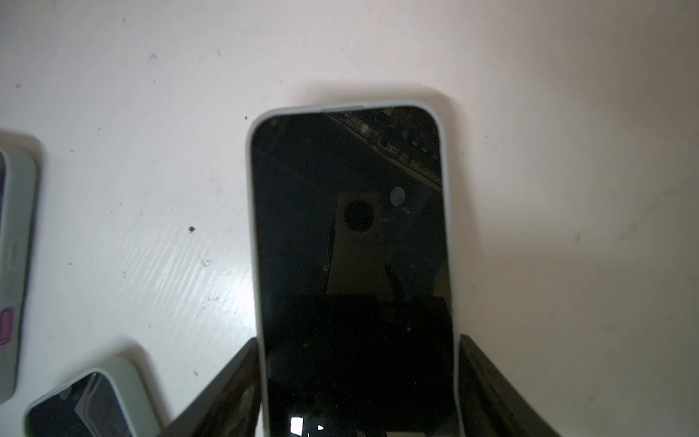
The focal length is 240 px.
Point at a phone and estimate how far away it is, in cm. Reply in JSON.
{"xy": [358, 337], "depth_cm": 8.9}
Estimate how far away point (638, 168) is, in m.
0.091
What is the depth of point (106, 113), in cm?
13.4
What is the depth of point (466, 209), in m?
0.102
